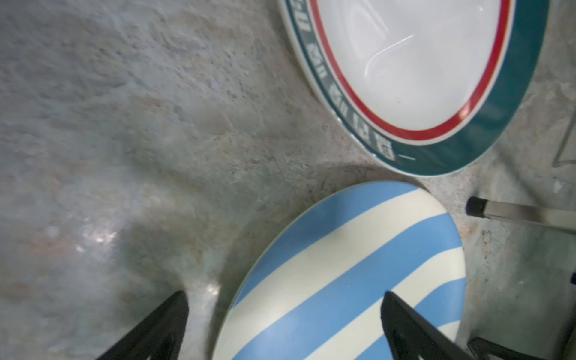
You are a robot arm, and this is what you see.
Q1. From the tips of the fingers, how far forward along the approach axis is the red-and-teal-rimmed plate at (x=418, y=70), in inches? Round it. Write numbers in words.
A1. Three inches

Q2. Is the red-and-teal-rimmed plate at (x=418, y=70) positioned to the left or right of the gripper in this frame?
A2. Right

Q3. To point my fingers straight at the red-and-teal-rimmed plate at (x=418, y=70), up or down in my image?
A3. Up

